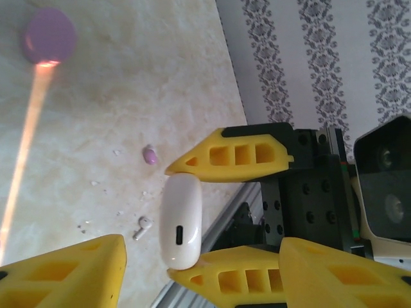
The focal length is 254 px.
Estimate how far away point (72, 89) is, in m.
0.288
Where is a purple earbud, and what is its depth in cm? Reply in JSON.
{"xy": [150, 155], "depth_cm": 36.9}
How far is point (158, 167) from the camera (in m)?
0.395
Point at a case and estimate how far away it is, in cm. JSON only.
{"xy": [182, 221], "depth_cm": 11.1}
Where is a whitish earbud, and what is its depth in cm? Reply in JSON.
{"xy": [142, 226], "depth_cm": 35.4}
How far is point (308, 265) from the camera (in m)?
0.072
